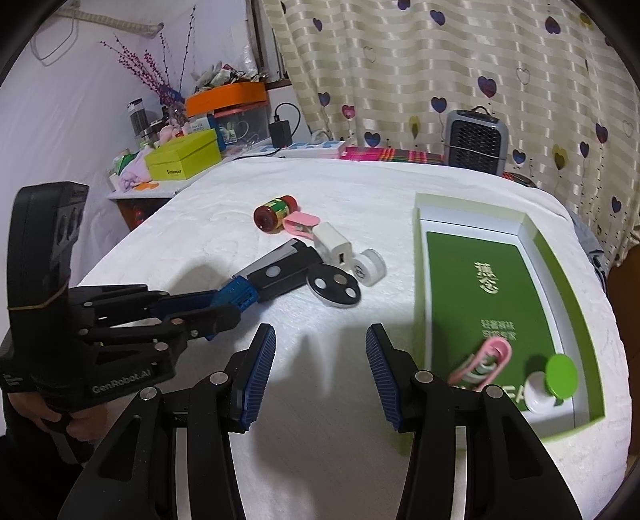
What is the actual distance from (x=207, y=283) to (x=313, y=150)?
0.394 m

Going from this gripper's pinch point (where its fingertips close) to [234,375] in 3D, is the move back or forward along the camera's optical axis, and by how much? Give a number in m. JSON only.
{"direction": "back", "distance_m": 0.054}

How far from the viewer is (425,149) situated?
59.1 centimetres

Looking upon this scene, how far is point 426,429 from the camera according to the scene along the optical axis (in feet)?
0.174

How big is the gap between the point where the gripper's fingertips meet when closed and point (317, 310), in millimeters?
65

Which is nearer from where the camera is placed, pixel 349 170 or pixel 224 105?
pixel 349 170

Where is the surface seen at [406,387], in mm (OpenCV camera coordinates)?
(30, 41, 73)

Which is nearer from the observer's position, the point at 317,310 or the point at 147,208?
the point at 317,310

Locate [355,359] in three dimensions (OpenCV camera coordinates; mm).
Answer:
(24, 62, 158)

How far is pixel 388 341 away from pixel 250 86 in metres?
0.852

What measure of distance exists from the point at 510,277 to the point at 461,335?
0.308 feet

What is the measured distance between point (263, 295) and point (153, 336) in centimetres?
10.0

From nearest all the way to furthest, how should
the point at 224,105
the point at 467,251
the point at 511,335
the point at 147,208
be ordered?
the point at 511,335 < the point at 467,251 < the point at 224,105 < the point at 147,208

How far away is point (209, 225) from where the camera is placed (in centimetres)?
31.4

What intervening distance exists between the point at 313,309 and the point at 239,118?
780 millimetres

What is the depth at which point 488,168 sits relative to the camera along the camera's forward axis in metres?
0.318

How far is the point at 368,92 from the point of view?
0.540 metres

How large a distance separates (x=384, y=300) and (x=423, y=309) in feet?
0.175

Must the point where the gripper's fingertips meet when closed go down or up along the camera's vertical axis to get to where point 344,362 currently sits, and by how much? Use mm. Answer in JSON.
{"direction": "down", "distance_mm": 27}

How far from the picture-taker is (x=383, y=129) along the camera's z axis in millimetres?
606

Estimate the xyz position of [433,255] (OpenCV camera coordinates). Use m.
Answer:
(0.109, -0.012, 0.217)

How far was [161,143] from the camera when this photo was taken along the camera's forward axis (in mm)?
776

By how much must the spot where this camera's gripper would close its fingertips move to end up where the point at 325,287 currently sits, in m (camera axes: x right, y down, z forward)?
(0.003, -0.022, 0.054)

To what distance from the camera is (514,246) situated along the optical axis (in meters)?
0.213

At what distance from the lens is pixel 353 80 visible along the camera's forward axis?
0.537 meters

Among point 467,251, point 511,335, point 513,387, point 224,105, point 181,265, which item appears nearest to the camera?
point 513,387

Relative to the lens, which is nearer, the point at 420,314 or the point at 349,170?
the point at 420,314
